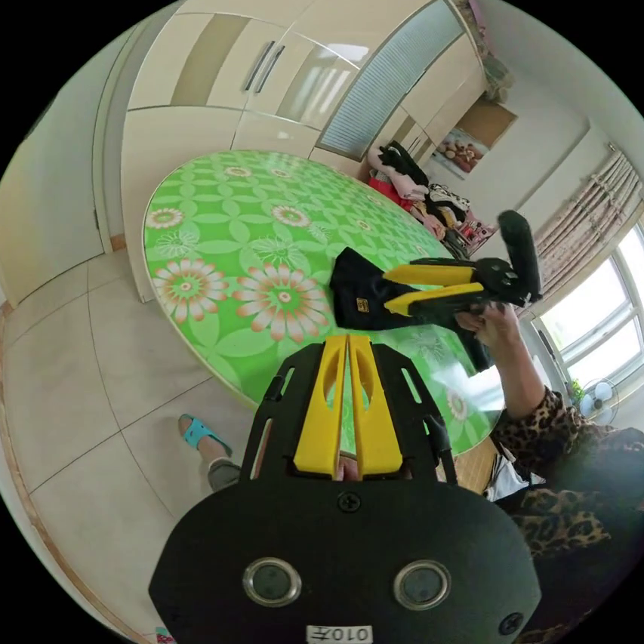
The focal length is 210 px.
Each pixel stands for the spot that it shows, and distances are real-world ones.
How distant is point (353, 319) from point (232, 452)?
36.65 inches

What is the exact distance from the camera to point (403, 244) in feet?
1.908

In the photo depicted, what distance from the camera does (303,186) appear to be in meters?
0.514

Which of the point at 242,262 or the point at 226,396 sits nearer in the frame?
the point at 242,262

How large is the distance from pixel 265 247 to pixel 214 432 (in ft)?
3.012

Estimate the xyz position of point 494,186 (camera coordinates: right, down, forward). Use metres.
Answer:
(1.603, -1.368, 1.385)

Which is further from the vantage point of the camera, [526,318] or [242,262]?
[526,318]

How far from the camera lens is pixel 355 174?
48.75 inches

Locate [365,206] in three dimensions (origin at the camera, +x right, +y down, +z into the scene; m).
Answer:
(0.137, -0.383, 0.641)

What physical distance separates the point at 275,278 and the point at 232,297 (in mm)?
66

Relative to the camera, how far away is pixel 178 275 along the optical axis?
0.689 feet

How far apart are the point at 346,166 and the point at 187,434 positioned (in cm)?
167.6

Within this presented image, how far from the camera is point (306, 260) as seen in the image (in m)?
0.319

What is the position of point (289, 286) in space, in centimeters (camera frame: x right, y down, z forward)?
(-4.2, -4.6, 27.3)

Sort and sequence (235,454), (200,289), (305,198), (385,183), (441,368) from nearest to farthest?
(200,289) → (441,368) → (305,198) → (235,454) → (385,183)

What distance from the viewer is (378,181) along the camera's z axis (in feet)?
3.841

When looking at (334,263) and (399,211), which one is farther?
(399,211)

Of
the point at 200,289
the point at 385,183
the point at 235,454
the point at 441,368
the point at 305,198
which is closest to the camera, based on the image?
the point at 200,289

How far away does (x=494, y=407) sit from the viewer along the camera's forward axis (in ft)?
1.121

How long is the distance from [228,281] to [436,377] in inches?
13.00

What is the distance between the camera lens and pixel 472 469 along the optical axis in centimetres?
58.9

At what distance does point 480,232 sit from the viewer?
1.634 metres

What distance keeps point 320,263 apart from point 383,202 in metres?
0.697
